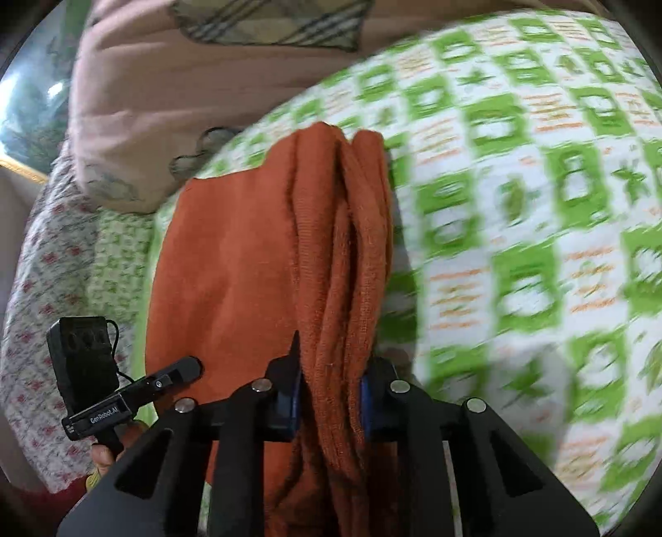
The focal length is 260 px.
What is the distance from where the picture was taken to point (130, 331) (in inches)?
23.90

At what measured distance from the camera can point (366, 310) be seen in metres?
0.09

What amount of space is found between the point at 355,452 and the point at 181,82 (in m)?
0.37

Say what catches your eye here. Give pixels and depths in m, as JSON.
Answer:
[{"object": "pink quilt", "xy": [174, 95], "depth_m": 0.213}]

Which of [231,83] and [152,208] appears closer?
[231,83]

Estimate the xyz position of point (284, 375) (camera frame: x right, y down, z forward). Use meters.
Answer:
(-0.016, 0.035, 0.084)

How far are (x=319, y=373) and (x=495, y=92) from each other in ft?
0.60

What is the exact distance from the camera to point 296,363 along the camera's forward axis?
0.297 ft

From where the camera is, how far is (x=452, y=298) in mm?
122

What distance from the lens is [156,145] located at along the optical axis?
297mm

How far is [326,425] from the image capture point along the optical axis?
8.4 centimetres

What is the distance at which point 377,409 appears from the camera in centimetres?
7.0

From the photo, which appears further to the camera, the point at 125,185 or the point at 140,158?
the point at 125,185

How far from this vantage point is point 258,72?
0.681 feet

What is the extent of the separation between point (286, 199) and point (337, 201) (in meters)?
0.02

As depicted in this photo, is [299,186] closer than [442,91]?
Yes

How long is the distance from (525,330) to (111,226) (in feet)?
2.80

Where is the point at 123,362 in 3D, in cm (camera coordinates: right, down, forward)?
(-61.9, 26.1, 54.8)
